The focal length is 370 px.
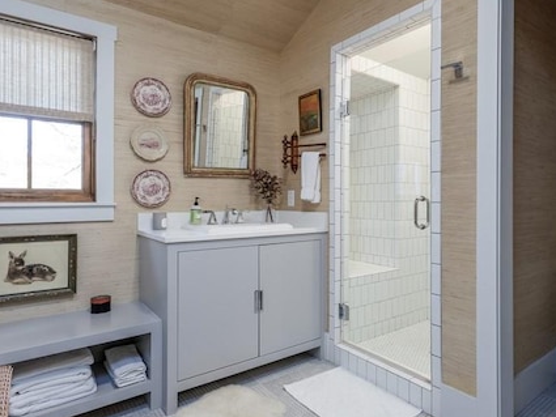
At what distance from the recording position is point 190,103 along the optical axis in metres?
2.72

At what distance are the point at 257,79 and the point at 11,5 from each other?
157 centimetres

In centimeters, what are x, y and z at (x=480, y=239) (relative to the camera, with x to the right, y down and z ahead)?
(98, 15, 167)

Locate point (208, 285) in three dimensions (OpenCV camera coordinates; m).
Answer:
(-0.39, 0.45, 2.20)

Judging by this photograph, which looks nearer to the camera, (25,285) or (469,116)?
(469,116)

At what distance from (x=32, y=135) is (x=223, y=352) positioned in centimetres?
174

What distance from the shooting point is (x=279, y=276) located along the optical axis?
247 cm

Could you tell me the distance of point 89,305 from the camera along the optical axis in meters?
2.43

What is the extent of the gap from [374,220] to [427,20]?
1359 mm

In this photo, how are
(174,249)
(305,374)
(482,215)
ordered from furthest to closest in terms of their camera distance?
1. (305,374)
2. (174,249)
3. (482,215)

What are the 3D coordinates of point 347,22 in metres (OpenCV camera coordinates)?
(0.48, -1.27, 2.46)

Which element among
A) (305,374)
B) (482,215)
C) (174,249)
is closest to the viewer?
(482,215)

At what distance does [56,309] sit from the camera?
7.72 feet

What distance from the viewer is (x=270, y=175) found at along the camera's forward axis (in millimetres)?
3009

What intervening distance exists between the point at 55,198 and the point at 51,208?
10cm

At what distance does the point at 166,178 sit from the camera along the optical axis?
2677 mm

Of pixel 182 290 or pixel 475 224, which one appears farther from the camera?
pixel 182 290

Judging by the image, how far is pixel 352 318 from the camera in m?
2.59

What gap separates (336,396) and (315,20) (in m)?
2.62

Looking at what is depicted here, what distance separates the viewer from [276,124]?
3152mm

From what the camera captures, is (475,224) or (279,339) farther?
(279,339)

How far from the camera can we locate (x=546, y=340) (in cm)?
217

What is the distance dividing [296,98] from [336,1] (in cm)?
75
